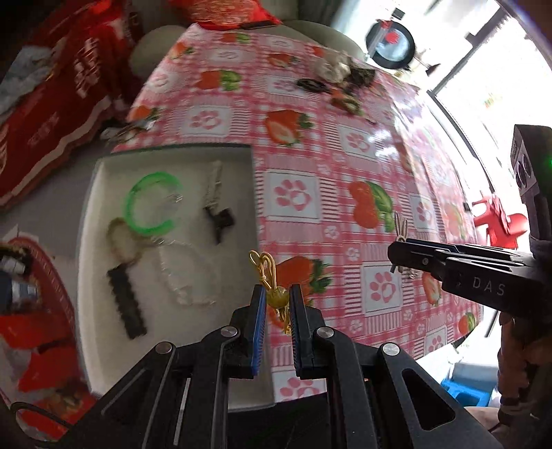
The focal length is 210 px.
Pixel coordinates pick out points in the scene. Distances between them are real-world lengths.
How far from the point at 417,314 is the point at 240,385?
27.2cm

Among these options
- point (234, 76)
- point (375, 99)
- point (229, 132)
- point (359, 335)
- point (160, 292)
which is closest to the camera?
point (160, 292)

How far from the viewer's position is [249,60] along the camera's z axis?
346 mm

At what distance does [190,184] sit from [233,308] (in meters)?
0.15

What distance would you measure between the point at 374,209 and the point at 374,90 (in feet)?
1.23

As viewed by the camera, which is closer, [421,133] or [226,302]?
[226,302]

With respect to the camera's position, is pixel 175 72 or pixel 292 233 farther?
pixel 175 72

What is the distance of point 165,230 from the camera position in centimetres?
21.1

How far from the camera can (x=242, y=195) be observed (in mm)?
246

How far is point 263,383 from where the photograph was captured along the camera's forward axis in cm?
18.4

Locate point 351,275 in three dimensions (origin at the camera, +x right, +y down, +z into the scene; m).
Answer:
(0.093, 0.049, 0.257)

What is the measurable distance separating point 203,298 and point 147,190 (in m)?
0.15

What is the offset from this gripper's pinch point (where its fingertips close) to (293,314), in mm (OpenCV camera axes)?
(7, 0, -40)

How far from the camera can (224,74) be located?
12.41 inches

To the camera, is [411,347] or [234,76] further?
[234,76]

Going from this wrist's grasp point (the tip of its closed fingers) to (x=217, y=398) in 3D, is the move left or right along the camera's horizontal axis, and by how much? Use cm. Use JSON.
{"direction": "left", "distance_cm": 1.6}

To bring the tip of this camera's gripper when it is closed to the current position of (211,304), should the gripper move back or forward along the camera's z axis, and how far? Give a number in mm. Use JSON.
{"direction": "forward", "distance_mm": 74}

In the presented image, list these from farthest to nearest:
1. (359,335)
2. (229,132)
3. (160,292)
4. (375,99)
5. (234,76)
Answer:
(375,99)
(234,76)
(229,132)
(359,335)
(160,292)

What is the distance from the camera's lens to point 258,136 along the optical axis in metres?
0.28

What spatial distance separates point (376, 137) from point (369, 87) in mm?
212

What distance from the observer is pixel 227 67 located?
325mm

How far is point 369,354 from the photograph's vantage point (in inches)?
2.55

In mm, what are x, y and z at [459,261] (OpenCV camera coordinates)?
(98, 14, 84)

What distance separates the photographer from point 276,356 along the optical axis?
0.21 m

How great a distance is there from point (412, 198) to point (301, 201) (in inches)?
8.63

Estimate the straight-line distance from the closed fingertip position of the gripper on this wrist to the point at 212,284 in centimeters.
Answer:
10.7

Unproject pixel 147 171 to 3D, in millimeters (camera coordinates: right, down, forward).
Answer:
(-168, -83, 226)
